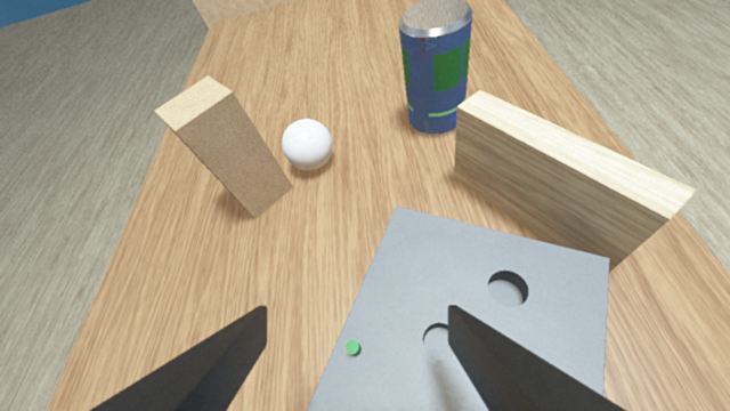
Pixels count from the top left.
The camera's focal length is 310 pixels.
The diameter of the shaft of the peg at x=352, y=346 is 0.9 cm.
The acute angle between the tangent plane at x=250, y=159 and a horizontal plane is 90 deg.
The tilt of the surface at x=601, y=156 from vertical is 90 deg.
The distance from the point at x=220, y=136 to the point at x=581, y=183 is 27.6 cm.
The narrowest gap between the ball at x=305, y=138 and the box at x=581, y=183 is 13.6 cm.
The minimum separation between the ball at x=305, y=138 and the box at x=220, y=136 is 1.4 cm.
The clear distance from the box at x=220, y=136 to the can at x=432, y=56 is 15.8 cm.
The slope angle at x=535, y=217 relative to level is 90 deg.
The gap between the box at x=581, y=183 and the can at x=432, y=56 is 5.1 cm.
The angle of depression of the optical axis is 54 deg.
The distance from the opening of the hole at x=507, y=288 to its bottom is 1.9 cm.
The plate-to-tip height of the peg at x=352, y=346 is 0.9 cm.
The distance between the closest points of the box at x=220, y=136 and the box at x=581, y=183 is 18.0 cm.
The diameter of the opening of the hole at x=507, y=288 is 2.5 cm.
